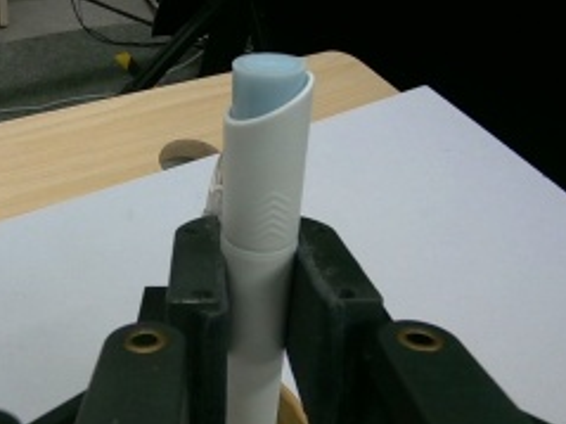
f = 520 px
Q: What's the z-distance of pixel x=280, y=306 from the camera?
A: 97 millimetres
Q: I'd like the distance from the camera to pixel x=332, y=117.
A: 412 millimetres
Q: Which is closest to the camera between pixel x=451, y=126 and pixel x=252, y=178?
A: pixel x=252, y=178
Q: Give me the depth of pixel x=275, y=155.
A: 84 millimetres
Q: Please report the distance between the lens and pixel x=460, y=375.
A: 68 millimetres
